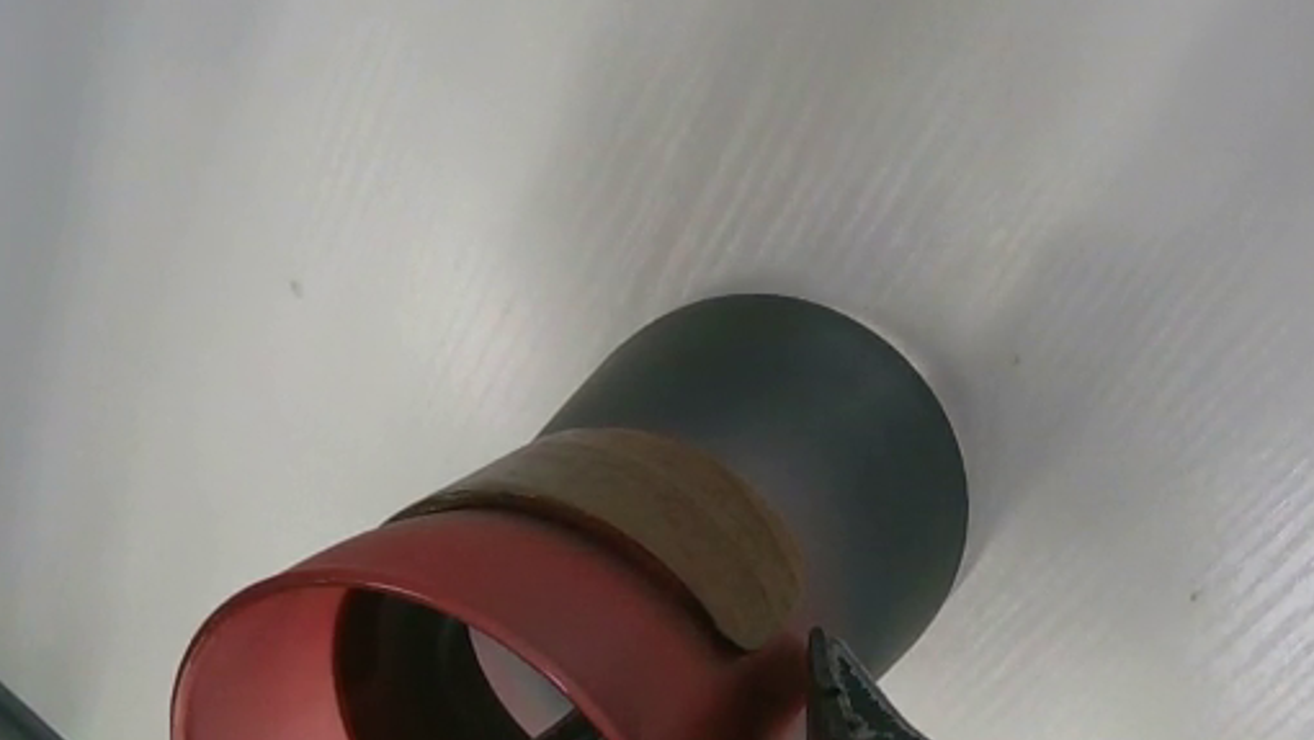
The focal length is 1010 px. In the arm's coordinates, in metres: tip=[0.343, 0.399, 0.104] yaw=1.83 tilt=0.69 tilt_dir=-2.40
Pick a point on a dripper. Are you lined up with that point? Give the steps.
Dripper: at (694, 563)
Where the gripper would land, going straight down: (882, 517)
Error right in the picture ≈ 0.002 m
Error up in the picture ≈ 0.021 m (measured parallel to the ground, though from here the point appears below the landing spot)
Picture right, in the arm's axes = (cos(yaw), sin(yaw)) = (cos(1.83), sin(1.83)) = (-0.256, 0.967)
Picture up, in the arm's axes = (-sin(yaw), cos(yaw)) = (-0.967, -0.256)
Move = error right × picture right + error up × picture up = 0.002 × (-0.256, 0.967) + 0.021 × (-0.967, -0.256) = (-0.021, -0.003) m
New position = tip + move = (0.343, 0.399) + (-0.021, -0.003) = (0.322, 0.396) m
Length of the move = √((-0.021)² + (-0.003)²) = 0.021 m
Lined up (within 0.02 m)? 0.021 ≥ 0.02, so no
